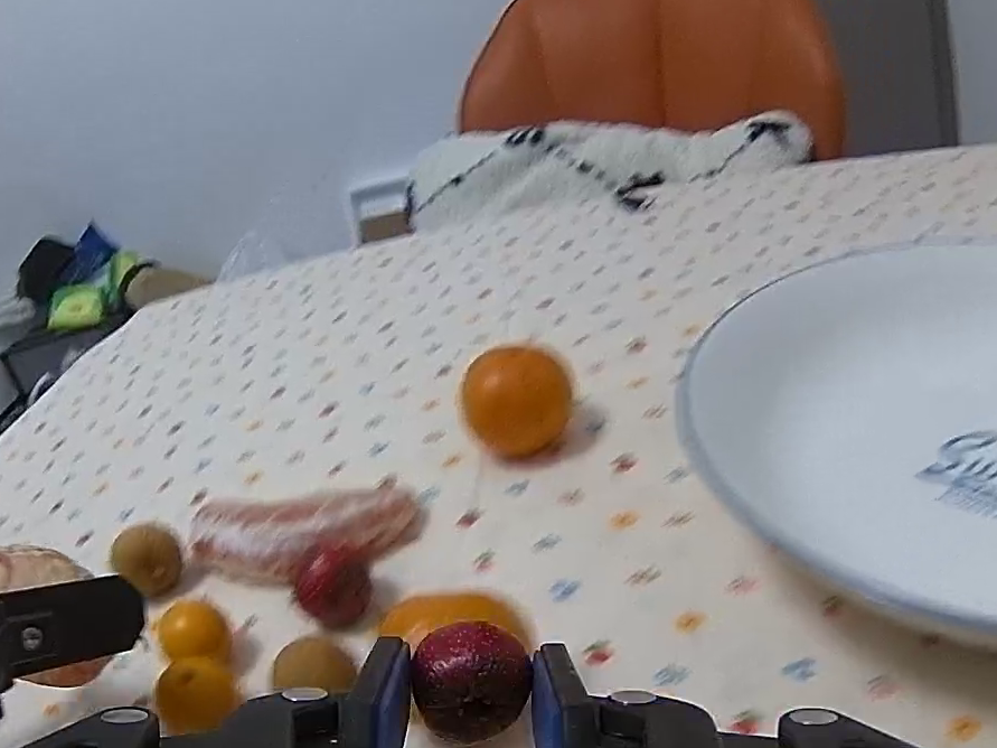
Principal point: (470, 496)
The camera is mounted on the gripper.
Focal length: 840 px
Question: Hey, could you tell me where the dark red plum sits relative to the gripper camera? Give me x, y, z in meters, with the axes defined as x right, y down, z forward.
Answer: [-0.001, 0.035, 0.128]

